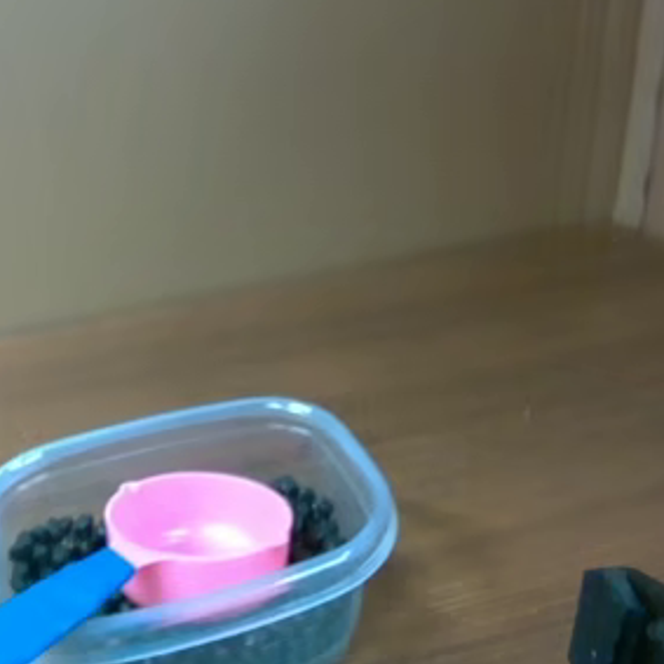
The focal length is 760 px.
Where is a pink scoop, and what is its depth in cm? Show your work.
Location: (198, 524)
Opposite edges: (112, 550), (288, 510)
Apparent span = sqrt((288 - 112)^2 + (550 - 510)^2) = 180 px
True span ≈ 7.3 cm
Distance = focal length * true span / apparent span = 760 * 7.3 / 180 = 30.8 cm
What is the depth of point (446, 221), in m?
0.690
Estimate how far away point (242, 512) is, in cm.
31.6
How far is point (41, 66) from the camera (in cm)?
55.1
